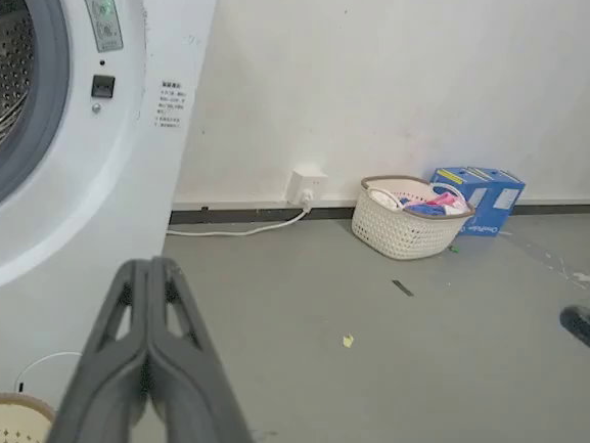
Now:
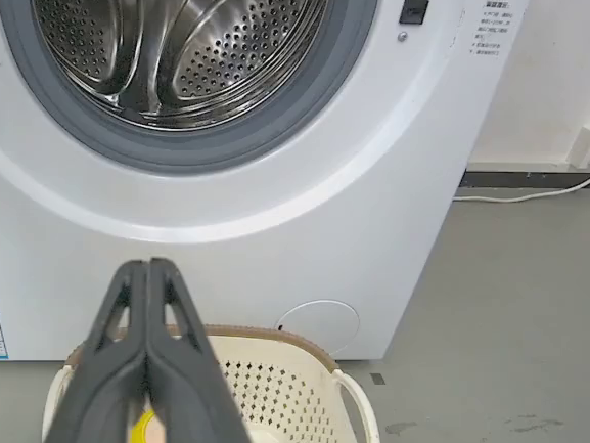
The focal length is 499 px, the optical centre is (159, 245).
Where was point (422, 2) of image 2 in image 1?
[109, 78]
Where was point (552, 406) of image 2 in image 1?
[270, 418]
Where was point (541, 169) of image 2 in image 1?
[266, 206]
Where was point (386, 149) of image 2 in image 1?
[94, 210]
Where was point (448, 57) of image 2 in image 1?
[137, 129]
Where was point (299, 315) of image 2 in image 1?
[36, 371]
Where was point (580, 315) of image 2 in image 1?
[293, 332]
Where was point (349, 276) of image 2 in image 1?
[80, 328]
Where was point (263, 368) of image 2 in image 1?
out of view
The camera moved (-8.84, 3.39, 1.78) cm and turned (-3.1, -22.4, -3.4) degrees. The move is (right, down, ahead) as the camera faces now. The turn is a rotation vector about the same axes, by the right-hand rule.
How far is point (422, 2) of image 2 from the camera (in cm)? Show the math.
Match in image 1: (109, 78)
Lens distortion: too large to triangulate
Depth ≈ 44.1 cm
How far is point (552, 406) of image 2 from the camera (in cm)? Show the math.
Match in image 1: (270, 418)
Lens distortion: too large to triangulate
Depth ≈ 67.6 cm
